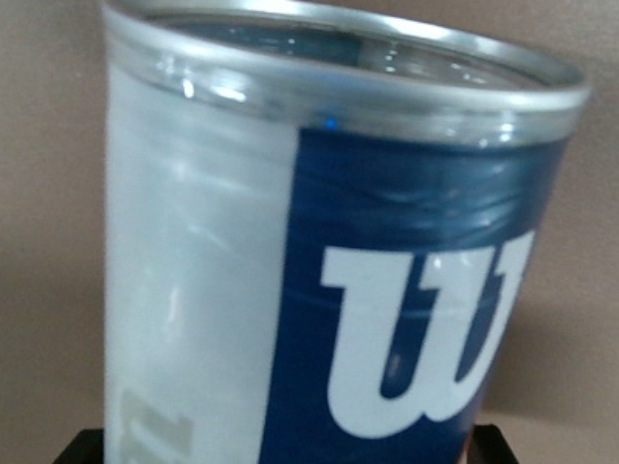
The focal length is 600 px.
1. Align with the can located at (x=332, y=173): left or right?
right
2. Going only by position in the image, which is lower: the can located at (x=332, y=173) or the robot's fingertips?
the robot's fingertips
